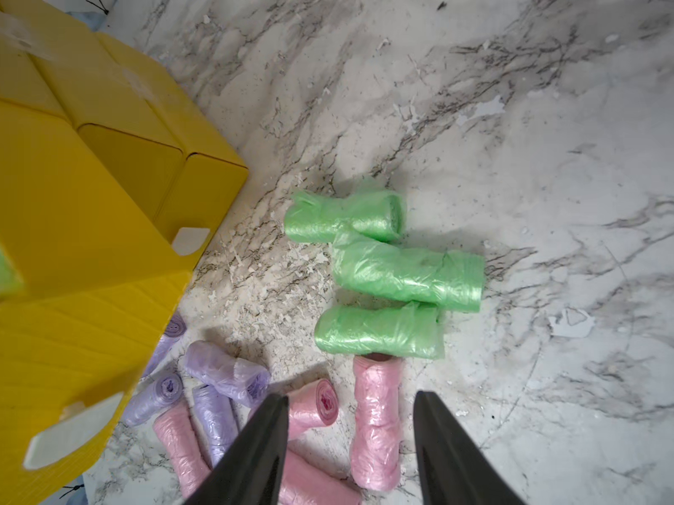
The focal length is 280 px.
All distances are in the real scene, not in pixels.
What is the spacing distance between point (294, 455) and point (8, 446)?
9.14 inches

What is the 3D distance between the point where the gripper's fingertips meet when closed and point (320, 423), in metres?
0.185

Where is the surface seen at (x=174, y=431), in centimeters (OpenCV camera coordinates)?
(-20.5, 21.2, 36.4)

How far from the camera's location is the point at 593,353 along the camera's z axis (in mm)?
186

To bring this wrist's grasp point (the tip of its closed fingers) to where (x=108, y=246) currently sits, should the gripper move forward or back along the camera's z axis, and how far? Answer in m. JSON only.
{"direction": "forward", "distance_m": 0.029}

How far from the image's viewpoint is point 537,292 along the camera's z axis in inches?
7.85

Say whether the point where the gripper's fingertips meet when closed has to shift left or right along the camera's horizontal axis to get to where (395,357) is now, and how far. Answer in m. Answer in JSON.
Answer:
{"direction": "right", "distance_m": 0.046}

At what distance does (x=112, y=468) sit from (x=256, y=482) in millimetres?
626

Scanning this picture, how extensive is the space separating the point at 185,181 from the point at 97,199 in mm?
127

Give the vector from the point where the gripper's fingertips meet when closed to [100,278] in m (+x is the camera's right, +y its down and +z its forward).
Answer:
(-0.094, -0.041, 0.016)

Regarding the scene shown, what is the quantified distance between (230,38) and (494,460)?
18.02 inches

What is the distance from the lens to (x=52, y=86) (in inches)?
7.29

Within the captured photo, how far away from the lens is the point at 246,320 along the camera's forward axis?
33.1 centimetres

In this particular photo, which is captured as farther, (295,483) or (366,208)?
(295,483)

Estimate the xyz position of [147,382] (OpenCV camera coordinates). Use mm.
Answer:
(-283, 181, 430)

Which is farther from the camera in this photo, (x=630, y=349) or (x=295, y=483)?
(x=295, y=483)

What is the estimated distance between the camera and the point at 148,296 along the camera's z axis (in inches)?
5.19

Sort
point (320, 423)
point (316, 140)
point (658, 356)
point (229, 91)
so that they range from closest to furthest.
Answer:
point (658, 356), point (320, 423), point (316, 140), point (229, 91)

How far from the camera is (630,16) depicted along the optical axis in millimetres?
169

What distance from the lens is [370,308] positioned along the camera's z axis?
0.262 meters

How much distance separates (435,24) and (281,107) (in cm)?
15.6

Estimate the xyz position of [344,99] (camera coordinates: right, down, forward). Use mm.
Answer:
(7, -131, 260)

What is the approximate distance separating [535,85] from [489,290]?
139mm

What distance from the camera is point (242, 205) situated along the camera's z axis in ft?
1.063

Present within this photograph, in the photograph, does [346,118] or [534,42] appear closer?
[534,42]

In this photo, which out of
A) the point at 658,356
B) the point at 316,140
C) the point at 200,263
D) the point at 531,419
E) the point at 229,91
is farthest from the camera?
the point at 200,263

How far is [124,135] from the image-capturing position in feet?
0.658
